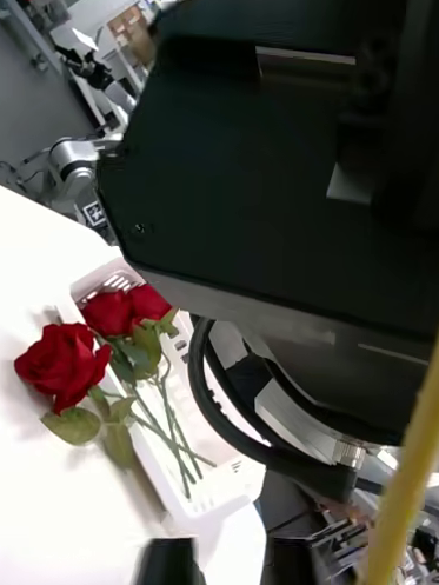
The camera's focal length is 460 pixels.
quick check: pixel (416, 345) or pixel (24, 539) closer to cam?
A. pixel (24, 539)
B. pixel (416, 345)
B
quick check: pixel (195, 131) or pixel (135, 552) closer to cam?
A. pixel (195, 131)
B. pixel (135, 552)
A
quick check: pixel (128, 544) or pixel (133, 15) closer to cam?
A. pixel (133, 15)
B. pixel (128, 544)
B
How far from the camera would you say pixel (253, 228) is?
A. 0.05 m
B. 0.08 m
B
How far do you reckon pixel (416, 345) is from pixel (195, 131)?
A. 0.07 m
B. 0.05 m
B
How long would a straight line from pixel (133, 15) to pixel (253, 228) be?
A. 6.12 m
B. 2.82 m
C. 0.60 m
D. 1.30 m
A
